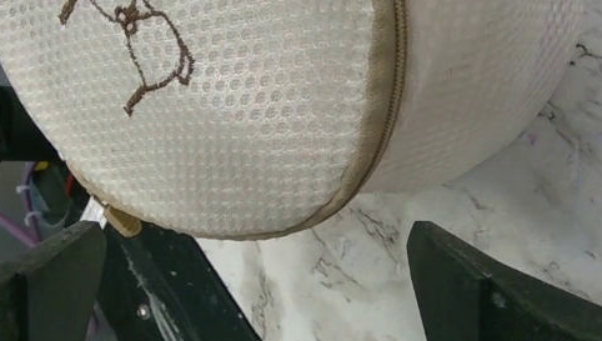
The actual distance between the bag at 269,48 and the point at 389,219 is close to 16.0 cm.
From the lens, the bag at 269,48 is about 13.9 cm away.
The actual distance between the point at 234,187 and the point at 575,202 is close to 14.7 cm.
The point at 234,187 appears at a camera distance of 16.2 cm.
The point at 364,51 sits 12.7 cm from the camera.
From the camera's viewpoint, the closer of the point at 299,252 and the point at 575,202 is the point at 575,202.
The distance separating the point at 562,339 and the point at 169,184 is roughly 12.9 cm.
